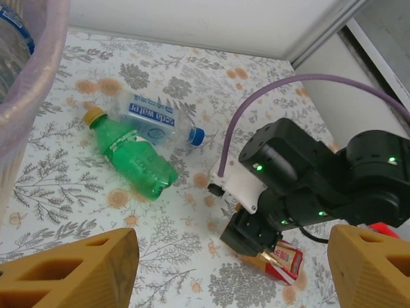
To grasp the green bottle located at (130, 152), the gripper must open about 5 centimeters.
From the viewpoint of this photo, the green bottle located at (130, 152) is 40 centimeters away.
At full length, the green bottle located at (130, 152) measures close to 16 centimeters.
